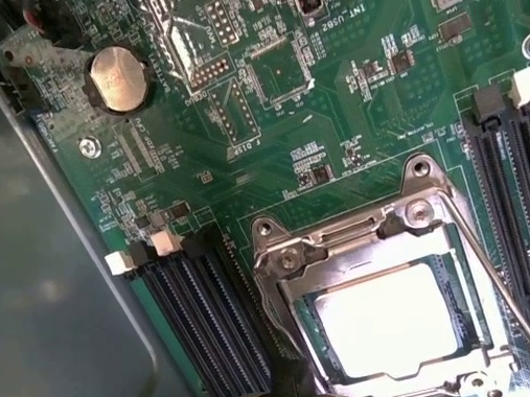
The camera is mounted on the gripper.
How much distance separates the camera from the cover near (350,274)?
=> 14.2 cm.
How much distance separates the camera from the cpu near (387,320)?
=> 14.5 cm.
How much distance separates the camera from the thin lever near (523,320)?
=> 13.9 cm.
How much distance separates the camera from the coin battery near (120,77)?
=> 13.3 cm.
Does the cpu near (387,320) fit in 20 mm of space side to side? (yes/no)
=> No.
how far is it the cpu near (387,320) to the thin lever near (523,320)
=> 4.5 cm.
